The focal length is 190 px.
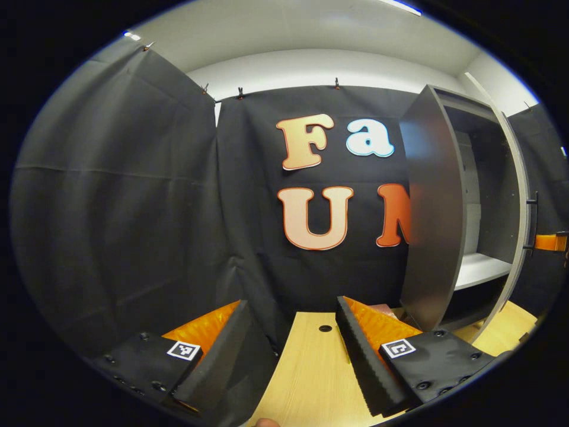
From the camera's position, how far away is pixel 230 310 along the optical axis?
4.87 inches

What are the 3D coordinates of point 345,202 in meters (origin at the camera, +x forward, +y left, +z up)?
(0.841, -0.280, 0.058)

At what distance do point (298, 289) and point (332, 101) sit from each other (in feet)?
3.885

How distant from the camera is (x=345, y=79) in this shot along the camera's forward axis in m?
0.859

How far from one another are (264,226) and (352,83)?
112.1cm

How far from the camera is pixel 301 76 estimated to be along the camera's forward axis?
0.921 meters

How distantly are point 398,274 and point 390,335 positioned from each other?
906mm

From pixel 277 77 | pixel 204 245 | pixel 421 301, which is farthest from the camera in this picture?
pixel 277 77

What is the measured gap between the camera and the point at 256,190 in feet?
3.144

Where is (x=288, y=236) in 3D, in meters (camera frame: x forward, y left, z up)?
(0.914, -0.021, -0.126)

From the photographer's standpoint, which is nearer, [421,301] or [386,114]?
[421,301]

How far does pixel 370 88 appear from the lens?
82.0cm

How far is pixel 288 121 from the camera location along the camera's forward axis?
91.3 cm

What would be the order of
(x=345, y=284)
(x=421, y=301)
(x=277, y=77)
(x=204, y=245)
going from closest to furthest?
1. (x=421, y=301)
2. (x=204, y=245)
3. (x=345, y=284)
4. (x=277, y=77)

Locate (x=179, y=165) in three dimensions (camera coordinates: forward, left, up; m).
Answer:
(0.659, 0.423, 0.221)

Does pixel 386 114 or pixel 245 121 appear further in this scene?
pixel 245 121

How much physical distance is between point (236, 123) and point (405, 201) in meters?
1.016

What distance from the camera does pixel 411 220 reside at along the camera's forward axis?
2.106 feet

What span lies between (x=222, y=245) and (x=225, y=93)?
3.730 ft

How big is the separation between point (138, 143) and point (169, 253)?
44.3cm

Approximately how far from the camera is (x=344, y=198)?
84.1cm

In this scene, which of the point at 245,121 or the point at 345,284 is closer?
the point at 345,284

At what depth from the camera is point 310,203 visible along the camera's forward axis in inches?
34.87
